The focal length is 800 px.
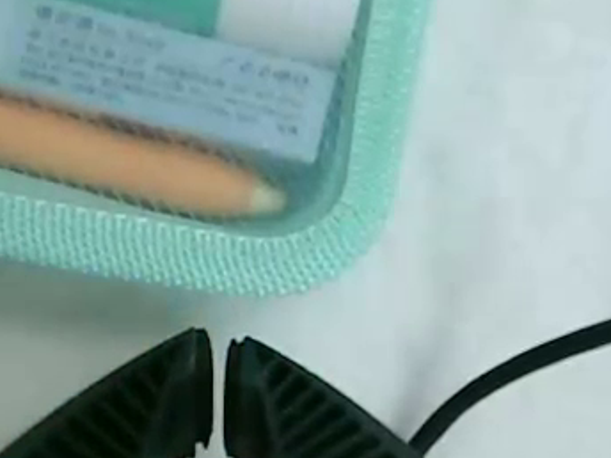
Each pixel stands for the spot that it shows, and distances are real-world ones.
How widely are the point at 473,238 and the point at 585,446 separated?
55 mm

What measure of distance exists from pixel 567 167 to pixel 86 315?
4.74 inches

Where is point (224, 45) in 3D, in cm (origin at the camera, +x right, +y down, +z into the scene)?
(-1.6, -3.7, 16.3)

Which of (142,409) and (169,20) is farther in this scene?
(169,20)

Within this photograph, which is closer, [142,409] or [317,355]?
[142,409]

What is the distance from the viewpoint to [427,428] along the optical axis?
0.581ft

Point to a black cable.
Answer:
(608, 334)

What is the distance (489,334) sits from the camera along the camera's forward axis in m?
0.190

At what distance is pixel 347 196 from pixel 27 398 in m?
0.081

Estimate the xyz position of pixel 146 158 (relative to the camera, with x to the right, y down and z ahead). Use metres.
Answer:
(-0.031, -0.014, 0.156)

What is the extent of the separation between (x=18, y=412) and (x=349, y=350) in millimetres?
73

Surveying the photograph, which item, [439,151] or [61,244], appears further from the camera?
[439,151]

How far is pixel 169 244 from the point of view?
0.142m

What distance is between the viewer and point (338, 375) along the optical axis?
0.181 m

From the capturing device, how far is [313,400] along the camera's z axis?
119 mm

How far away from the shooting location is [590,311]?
0.196m

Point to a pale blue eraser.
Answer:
(137, 68)

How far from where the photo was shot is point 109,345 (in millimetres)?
171

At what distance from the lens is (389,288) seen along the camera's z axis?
187 mm
